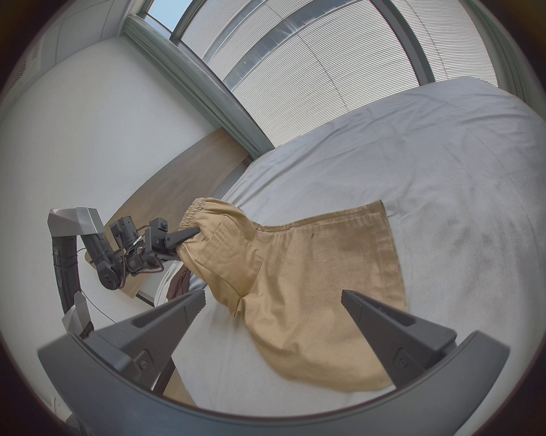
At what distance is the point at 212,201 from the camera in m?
0.307

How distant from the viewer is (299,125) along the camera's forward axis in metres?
1.108

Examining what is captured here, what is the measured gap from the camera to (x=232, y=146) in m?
1.305

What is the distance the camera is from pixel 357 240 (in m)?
0.219

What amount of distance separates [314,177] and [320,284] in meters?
0.338

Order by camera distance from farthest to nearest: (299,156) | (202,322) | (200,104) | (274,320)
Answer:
(200,104) > (299,156) > (202,322) > (274,320)

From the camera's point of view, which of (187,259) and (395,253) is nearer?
(395,253)

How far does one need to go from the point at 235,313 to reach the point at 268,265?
118mm

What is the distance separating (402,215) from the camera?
0.189 metres

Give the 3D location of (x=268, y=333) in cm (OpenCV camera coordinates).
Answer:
(-0.6, 17.8, 19.1)

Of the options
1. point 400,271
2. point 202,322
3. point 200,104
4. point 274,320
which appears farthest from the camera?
point 200,104

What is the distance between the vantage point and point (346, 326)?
0.149 m

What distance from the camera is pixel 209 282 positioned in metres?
0.234

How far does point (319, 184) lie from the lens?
0.408 meters

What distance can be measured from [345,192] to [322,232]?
4.77 inches

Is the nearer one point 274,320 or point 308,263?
point 274,320

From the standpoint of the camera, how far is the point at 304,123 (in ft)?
3.537

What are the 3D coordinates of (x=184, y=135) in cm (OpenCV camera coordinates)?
(-75.2, -71.5, 105.4)

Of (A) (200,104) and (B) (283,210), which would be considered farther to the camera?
(A) (200,104)

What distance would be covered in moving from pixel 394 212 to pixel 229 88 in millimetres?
1563

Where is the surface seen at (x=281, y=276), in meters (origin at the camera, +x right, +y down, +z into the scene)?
(0.018, 0.112, 0.269)

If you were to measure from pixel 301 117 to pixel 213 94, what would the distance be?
78.2cm

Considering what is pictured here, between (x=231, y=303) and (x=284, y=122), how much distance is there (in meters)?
1.335
